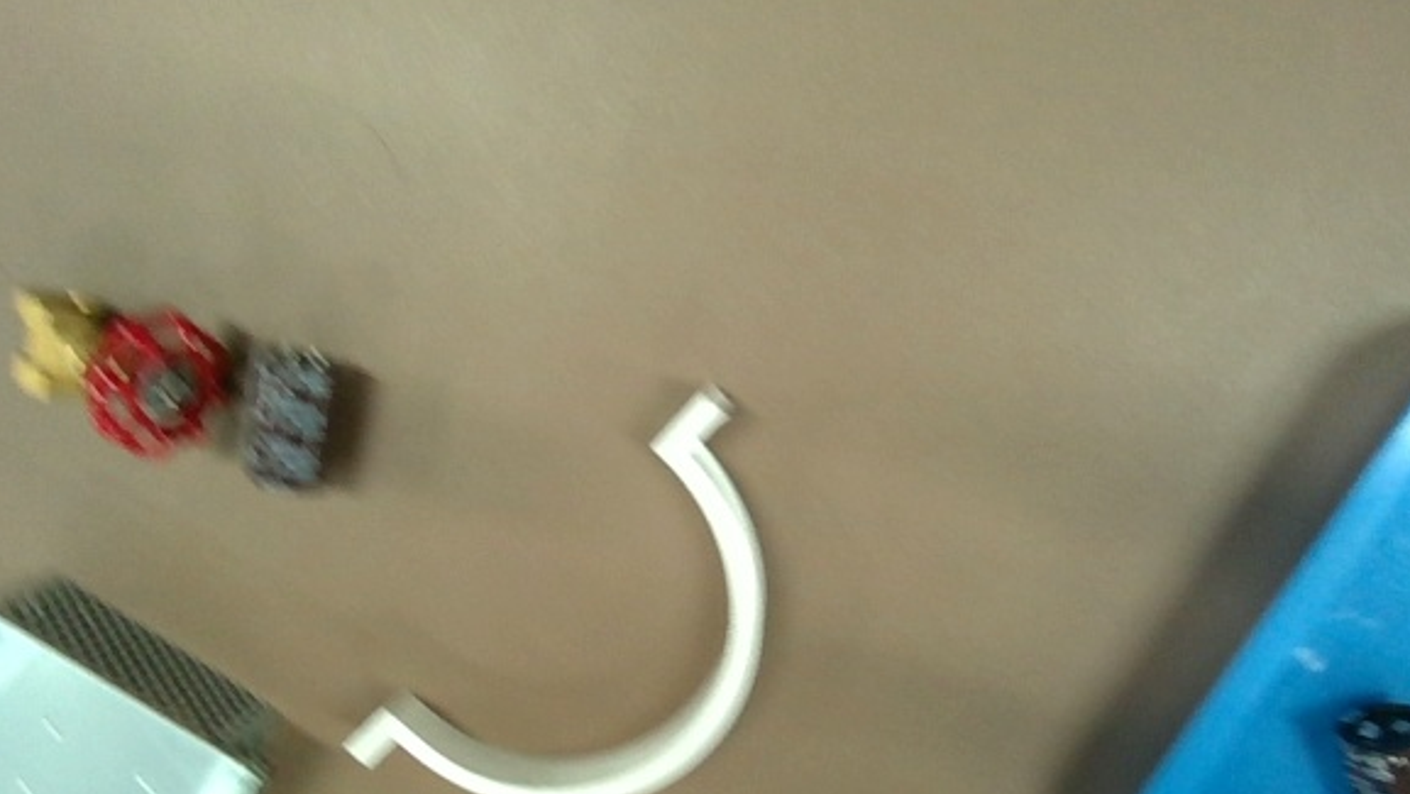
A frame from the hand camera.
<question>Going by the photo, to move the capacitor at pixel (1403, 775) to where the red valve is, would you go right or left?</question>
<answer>Left.</answer>
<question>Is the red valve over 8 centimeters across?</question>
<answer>No.</answer>
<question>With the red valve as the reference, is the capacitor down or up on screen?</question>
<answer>Down.</answer>
